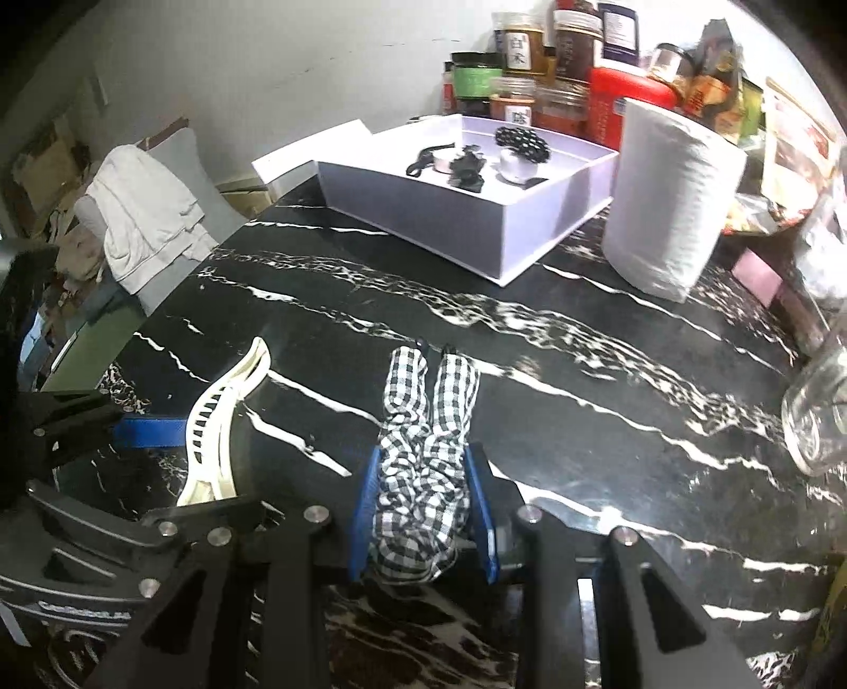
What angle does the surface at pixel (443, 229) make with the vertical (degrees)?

1

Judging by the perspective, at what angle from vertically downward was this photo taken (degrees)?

40

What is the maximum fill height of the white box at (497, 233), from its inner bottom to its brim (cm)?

5.5

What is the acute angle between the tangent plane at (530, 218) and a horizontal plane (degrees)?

90

